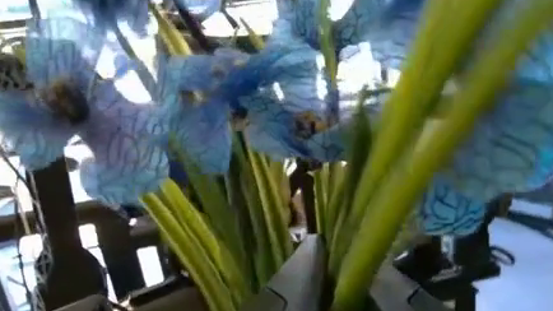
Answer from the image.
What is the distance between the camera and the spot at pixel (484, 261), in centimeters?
The depth is 63.8 cm.
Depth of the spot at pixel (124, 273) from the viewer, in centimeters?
Somewhere near 93.2 cm.
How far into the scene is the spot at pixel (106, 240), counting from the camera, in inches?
36.0 in.
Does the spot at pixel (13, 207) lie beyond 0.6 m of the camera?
yes
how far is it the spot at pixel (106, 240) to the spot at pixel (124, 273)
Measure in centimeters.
roughly 8.7 cm
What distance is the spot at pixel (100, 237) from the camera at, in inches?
Close to 36.0 in.
